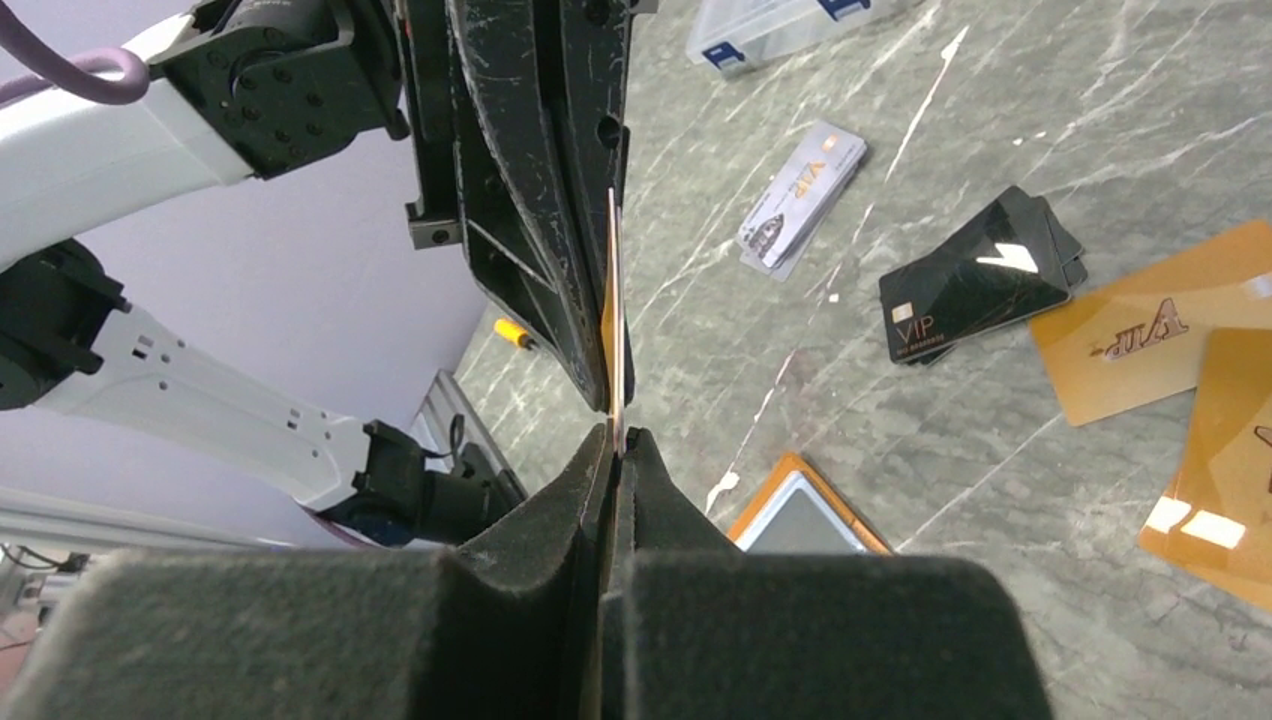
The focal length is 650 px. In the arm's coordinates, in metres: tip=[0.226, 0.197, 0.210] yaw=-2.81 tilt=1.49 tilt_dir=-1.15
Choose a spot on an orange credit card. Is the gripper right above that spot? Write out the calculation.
Orange credit card: pixel (1119, 341)
Spot straight below the gripper: (1011, 584)
Offset right in the image ≈ 0.069 m
Offset up in the image ≈ 0.082 m
Image right, in the arm's axes = (cos(yaw), sin(yaw)) = (cos(-2.81), sin(-2.81)) = (-0.946, -0.326)
Image up, in the arm's axes = (-sin(yaw), cos(yaw)) = (0.326, -0.946)
Move = offset right × image right + offset up × image up = 0.069 × (-0.946, -0.326) + 0.082 × (0.326, -0.946) = (-0.039, -0.100) m
Goal = tip + move = (0.226, 0.197) + (-0.039, -0.100) = (0.187, 0.097) m
Distance to move = √((-0.039)² + (-0.100)²) = 0.107 m
Lined up (within 0.02 m)? 0.107 ≥ 0.02, so no
